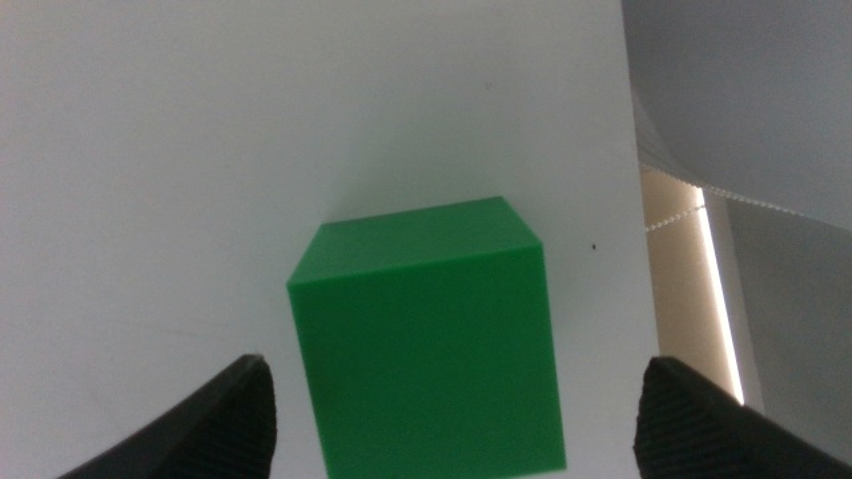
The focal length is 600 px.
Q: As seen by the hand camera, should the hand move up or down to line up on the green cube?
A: Up
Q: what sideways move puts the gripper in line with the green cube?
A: Left by 0.7cm
